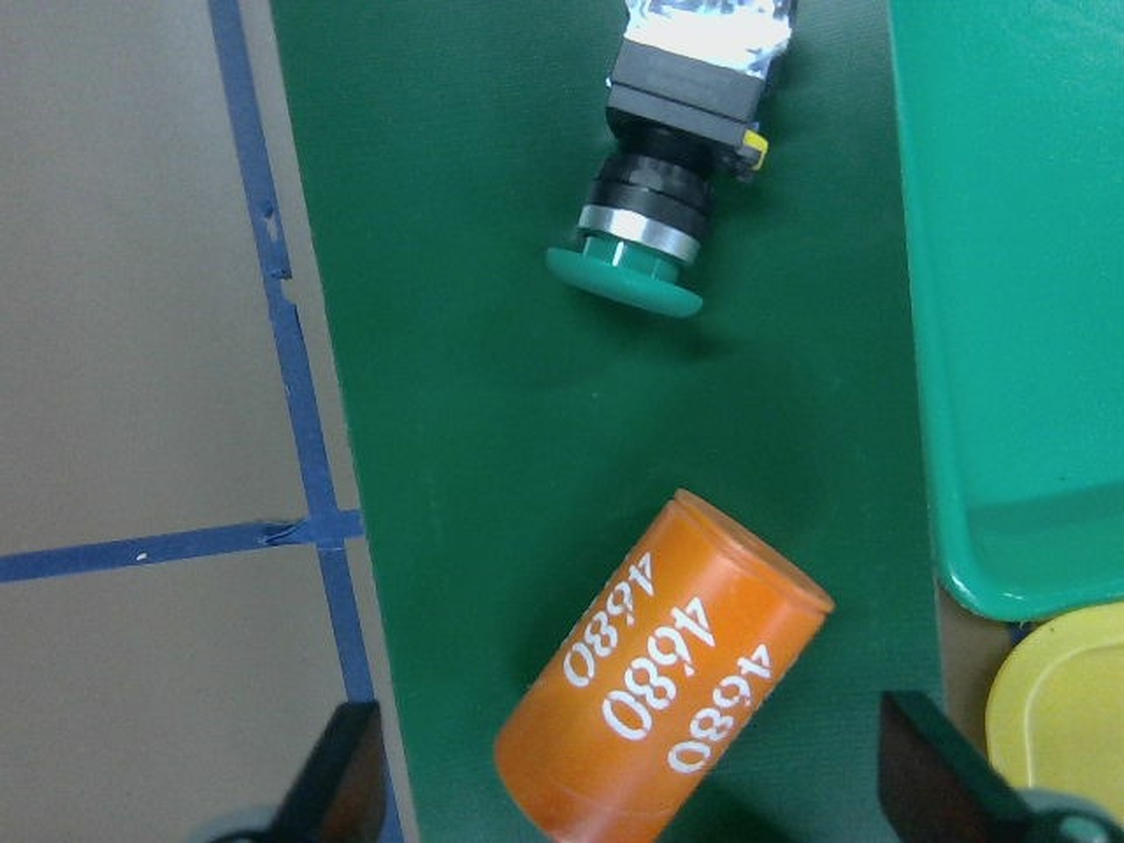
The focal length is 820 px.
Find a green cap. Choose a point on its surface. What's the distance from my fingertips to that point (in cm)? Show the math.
Where the fingertips would meet: at (625, 715), depth ≈ 16.0 cm
Green cap: at (629, 273), depth ≈ 18.5 cm
Forward = object depth - fingertip depth = 18.5 - 16.0 = 2.5 cm
Right of the fingertips ≈ 0.3 cm
Down from the fingertips ≈ -9.1 cm
Straight-line distance = √(forward² + right² + down²) = √(2.5² + 0.3² + (-9.1)²) = 9.4 cm
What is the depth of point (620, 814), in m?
0.177
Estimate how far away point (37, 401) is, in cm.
28.5
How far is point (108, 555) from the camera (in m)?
0.292
